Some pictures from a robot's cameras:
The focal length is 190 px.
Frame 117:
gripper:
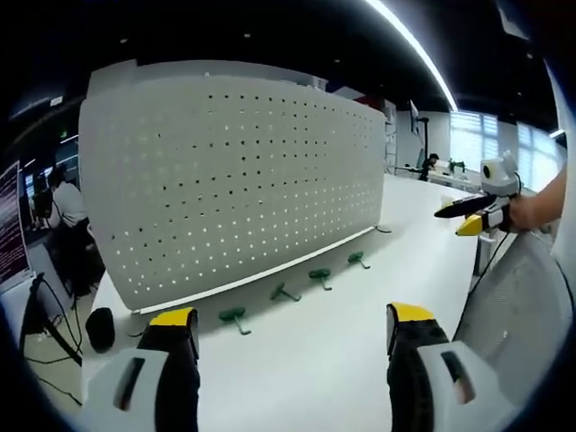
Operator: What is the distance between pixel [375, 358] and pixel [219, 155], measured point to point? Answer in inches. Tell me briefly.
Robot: 14.4 in
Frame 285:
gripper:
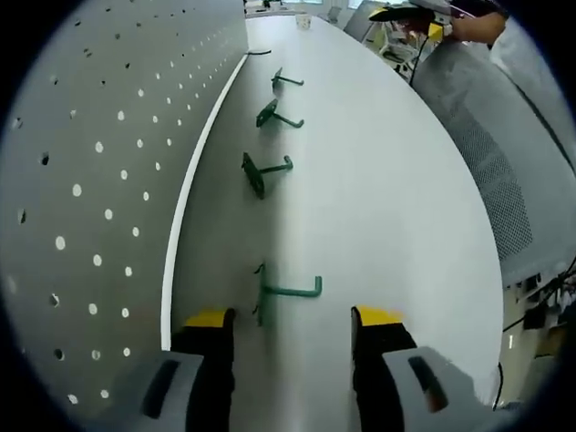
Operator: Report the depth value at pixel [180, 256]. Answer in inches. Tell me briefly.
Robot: Maybe 5.5 in.
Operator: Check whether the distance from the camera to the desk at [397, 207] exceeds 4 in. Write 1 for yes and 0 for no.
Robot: 1
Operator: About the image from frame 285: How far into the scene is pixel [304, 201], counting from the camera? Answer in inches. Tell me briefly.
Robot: Maybe 6.2 in.
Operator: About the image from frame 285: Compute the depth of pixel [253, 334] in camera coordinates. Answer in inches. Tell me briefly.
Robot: 4.5 in, roughly.
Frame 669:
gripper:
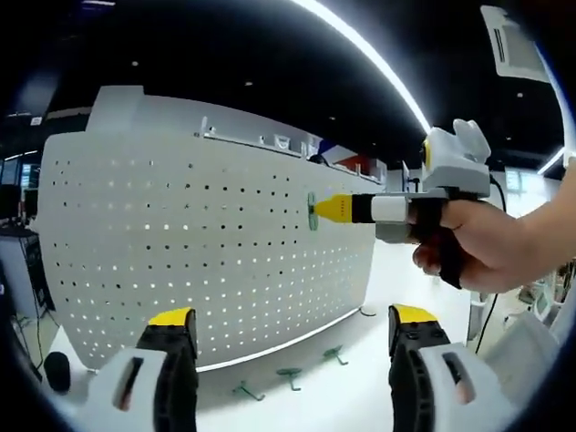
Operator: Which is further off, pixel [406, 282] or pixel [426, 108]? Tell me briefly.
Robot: Pixel [426, 108], by depth.
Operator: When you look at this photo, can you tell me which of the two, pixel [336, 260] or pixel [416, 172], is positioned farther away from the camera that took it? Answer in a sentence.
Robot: It's pixel [416, 172].
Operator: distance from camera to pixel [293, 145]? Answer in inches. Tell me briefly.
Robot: 116.7 in.
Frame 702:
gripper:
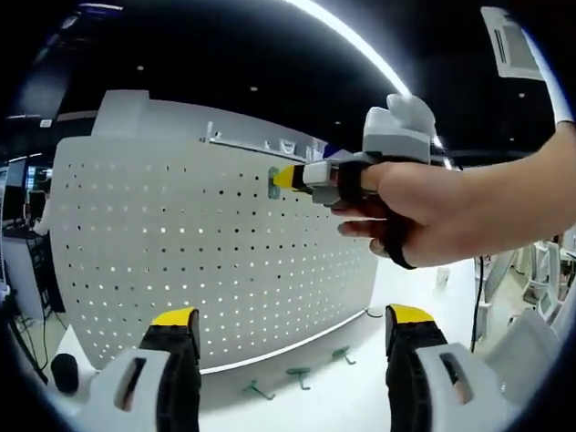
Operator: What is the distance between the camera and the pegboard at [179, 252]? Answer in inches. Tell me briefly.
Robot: Roughly 8.6 in.
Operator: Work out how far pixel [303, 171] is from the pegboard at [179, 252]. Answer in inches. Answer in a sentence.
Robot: It's about 7.2 in.
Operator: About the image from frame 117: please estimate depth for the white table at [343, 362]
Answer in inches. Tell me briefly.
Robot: 7.4 in.
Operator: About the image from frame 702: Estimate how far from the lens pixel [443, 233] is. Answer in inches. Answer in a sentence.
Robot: I'd say 3.9 in.
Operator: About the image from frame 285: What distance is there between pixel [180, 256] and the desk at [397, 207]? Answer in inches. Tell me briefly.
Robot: Approximately 7.6 in.
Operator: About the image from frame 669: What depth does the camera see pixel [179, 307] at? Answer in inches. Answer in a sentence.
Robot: I'd say 8.5 in.
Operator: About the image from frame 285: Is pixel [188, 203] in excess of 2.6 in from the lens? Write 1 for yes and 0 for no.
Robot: 1
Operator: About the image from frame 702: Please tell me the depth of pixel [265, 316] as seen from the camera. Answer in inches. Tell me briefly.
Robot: 11.9 in.
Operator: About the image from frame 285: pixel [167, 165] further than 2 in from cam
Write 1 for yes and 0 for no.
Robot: 1
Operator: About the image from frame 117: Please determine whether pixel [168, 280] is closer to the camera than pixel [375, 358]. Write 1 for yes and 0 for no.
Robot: 0
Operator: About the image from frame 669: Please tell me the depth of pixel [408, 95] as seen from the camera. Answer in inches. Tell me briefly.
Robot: Roughly 68.7 in.
